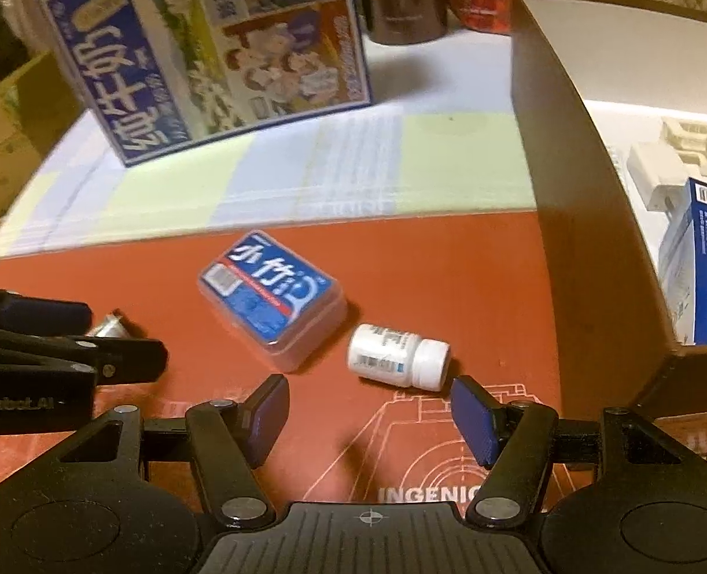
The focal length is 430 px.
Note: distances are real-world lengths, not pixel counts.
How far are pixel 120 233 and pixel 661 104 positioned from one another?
0.53m

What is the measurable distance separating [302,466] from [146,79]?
356 millimetres

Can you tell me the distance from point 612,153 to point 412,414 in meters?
0.26

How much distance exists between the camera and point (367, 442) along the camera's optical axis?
205mm

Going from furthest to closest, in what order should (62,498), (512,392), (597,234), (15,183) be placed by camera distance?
1. (15,183)
2. (512,392)
3. (597,234)
4. (62,498)

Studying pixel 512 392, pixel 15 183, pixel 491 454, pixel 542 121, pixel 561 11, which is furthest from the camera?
pixel 15 183

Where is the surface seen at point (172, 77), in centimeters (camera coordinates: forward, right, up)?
(34.2, -16.9, 19.2)

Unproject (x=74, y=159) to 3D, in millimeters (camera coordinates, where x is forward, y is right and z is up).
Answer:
(469, -369, 165)

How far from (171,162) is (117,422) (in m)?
0.38

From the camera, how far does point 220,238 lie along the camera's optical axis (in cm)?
31.8

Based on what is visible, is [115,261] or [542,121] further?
[115,261]

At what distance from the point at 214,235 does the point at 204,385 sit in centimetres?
12.8

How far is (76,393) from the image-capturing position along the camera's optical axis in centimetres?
10.2

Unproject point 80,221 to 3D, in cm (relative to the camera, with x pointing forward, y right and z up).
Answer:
(37.7, -28.0, 6.5)

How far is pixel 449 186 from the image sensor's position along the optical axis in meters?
0.31

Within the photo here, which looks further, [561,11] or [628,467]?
[561,11]

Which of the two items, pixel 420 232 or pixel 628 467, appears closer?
pixel 628 467

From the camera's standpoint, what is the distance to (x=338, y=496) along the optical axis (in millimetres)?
189

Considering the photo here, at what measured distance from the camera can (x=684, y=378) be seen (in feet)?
0.29

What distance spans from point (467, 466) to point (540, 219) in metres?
0.17

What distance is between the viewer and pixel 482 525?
0.06 m

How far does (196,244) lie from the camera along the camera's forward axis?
319 millimetres

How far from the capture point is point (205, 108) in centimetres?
37.5
